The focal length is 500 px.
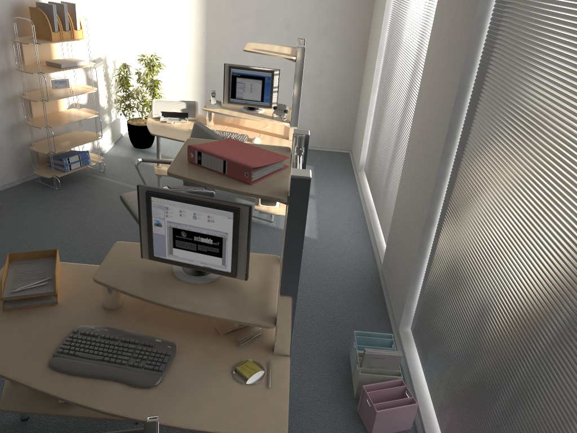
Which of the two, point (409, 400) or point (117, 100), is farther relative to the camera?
point (117, 100)

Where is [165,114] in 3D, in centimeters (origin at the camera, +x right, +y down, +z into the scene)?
(-119, -100, 486)

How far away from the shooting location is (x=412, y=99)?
385cm

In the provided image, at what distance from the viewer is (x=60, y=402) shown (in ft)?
7.77

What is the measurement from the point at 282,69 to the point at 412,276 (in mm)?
3771

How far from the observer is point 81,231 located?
4.28 m

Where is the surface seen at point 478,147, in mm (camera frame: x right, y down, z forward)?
(945, -343, 2484)

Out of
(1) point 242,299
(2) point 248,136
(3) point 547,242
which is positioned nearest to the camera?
(3) point 547,242

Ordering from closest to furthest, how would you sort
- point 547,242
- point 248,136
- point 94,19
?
point 547,242
point 248,136
point 94,19

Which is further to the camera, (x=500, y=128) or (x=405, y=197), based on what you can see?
(x=405, y=197)

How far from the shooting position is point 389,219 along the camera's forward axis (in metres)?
4.31

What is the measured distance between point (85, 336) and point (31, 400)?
0.57 meters

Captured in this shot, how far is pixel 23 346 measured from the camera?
2.05m

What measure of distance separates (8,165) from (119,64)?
1.99m

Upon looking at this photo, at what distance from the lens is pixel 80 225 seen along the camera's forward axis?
14.3 feet

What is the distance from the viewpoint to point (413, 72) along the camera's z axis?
3882 mm

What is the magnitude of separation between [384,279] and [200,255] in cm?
212

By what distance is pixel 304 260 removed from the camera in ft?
13.7

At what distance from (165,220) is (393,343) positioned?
1.67 metres

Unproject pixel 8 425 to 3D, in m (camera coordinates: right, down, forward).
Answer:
(-1.43, 1.07, 2.55)

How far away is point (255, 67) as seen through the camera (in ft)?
15.0

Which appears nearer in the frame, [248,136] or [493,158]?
[493,158]

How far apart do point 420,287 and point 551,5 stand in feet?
6.11
